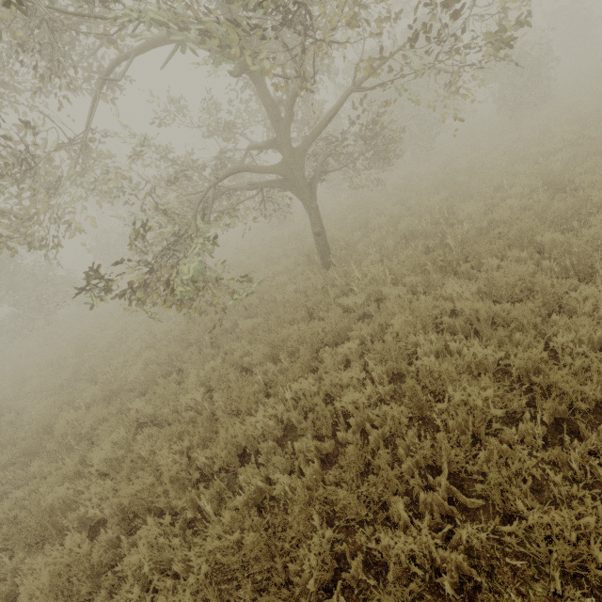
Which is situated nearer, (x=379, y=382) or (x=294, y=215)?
(x=379, y=382)

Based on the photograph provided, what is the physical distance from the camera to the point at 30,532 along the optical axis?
195 inches

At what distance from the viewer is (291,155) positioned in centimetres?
795

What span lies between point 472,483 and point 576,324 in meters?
2.74

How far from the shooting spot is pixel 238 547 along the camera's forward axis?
3.68 meters

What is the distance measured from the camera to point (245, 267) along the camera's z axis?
39.2ft

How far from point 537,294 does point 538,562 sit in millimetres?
3709

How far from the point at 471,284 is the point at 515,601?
4.49 m

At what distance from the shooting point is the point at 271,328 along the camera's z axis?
713 cm

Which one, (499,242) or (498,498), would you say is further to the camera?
(499,242)

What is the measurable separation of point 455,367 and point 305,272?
592cm

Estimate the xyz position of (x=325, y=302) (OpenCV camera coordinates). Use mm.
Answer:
(598, 34, 7223)

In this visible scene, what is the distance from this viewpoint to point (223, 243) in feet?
64.9

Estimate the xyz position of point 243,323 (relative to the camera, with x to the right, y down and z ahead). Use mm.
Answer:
(-1541, 589, 8016)

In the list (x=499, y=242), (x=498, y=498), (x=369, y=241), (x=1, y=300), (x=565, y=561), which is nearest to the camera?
(x=565, y=561)

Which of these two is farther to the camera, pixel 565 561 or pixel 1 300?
pixel 1 300

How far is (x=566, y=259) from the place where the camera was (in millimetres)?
5137

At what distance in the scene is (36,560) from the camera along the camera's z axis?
4516 mm

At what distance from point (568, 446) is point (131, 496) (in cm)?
570

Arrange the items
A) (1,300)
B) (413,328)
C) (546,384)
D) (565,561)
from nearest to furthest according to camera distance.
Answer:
(565,561)
(546,384)
(413,328)
(1,300)

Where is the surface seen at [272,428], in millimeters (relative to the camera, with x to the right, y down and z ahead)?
(-466, 2071, 4891)

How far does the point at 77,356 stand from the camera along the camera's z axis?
12.2m

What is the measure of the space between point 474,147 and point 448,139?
4.31m
